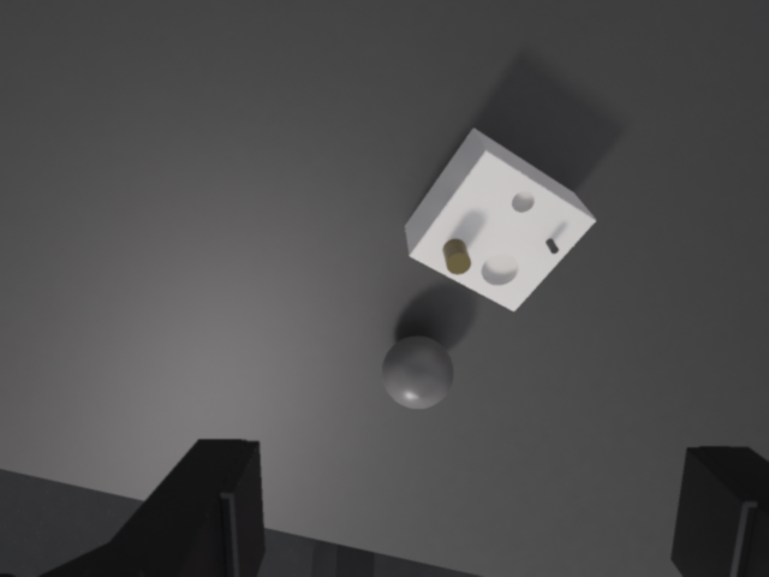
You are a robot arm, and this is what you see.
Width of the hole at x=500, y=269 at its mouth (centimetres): 2
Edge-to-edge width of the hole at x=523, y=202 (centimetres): 1
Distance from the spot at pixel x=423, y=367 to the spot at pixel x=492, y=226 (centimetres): 9
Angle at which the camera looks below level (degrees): 57
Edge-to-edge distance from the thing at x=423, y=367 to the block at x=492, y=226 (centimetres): 5
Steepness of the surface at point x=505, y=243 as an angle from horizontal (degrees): 0
